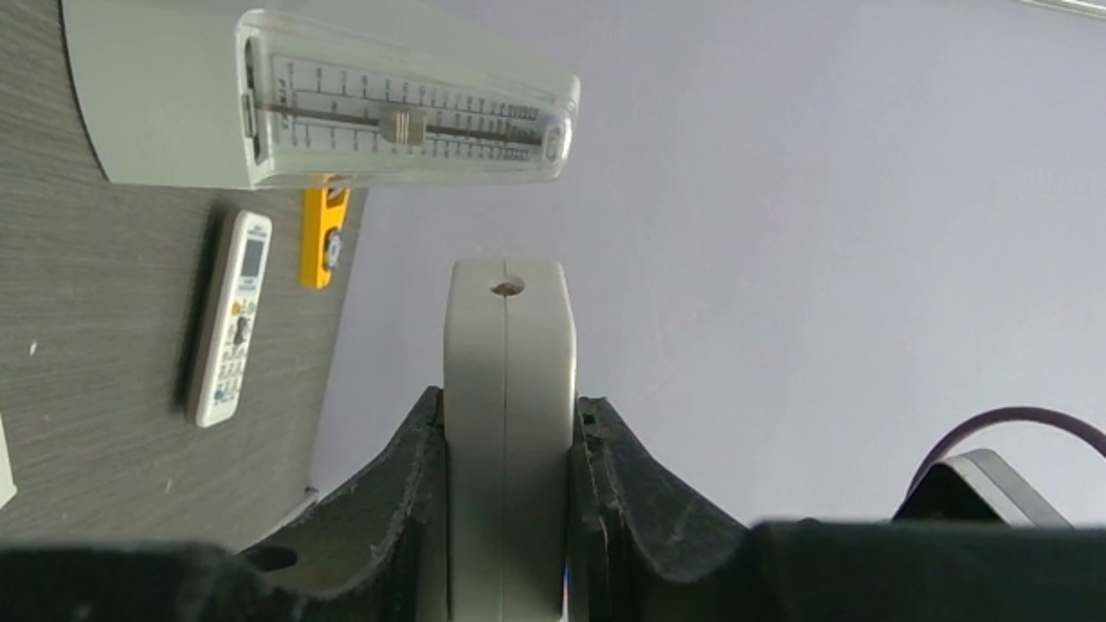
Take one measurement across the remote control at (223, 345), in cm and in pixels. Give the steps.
Physical size ≈ 13.0 cm
Opposite edges: (207, 426), (251, 214)
Size in the image = √((251 - 207)² + (426 - 214)²) = 217 px
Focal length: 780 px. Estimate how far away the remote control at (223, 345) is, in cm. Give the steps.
Depth = focal length · physical size / size in the image = 780 · 13.0 / 217 = 46.7 cm
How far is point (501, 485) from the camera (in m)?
0.126
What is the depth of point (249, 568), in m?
0.038
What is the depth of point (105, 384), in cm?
37.7
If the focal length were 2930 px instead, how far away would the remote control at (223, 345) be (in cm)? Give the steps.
Depth = focal length · physical size / size in the image = 2930 · 13.0 / 217 = 175.5 cm
